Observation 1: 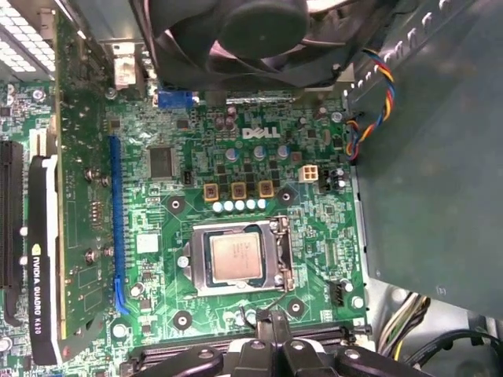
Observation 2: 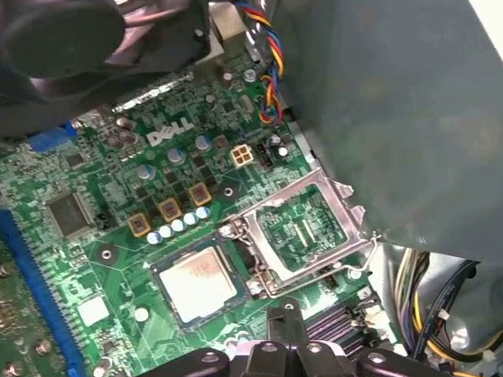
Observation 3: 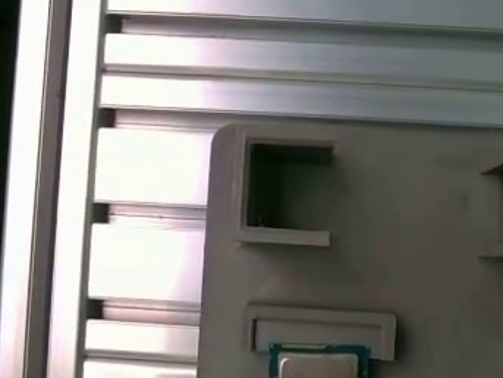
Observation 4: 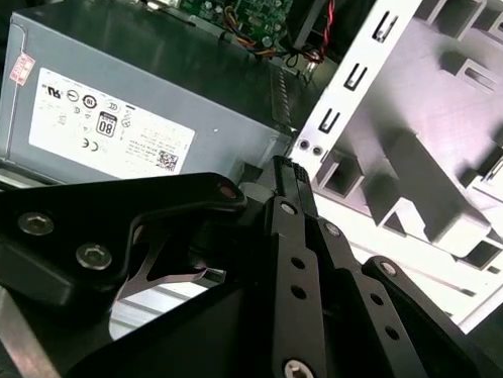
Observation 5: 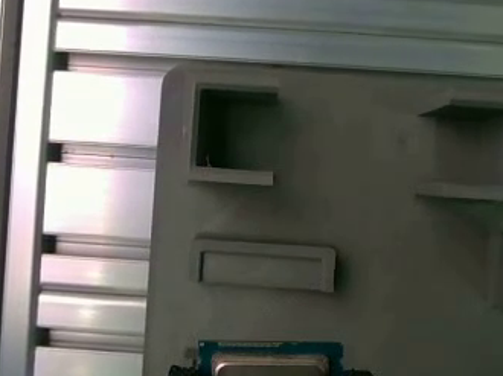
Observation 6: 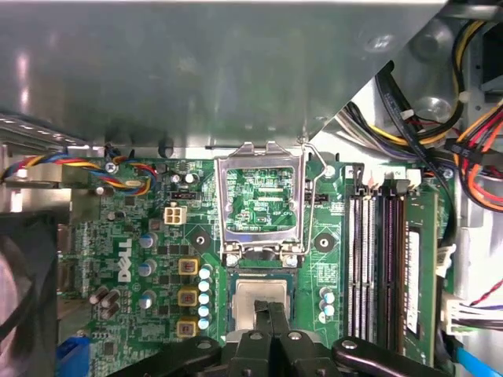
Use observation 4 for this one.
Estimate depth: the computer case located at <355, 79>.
approximately 6.8 inches
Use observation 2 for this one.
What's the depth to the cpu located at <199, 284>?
approximately 7.7 inches
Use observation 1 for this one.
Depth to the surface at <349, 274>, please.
approximately 8.6 inches
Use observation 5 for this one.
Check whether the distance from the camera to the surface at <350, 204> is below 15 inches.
yes
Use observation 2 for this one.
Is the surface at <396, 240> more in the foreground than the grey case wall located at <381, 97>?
no
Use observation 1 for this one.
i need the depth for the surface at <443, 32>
approximately 5.5 inches
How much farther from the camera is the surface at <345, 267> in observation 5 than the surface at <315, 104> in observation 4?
2.9 inches
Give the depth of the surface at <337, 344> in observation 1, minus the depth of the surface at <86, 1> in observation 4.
-1.4 inches
